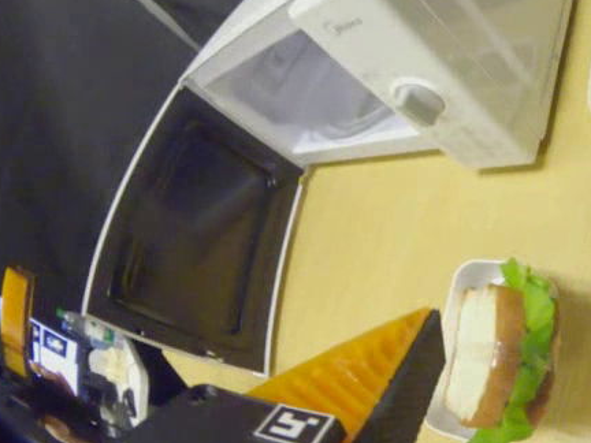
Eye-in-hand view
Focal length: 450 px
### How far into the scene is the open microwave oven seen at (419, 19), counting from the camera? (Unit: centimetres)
Roughly 24.3 cm from the viewpoint.

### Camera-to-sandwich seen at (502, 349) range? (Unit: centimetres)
It's about 17.0 cm away.

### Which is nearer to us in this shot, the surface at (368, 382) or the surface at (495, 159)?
Looks like the surface at (368, 382).

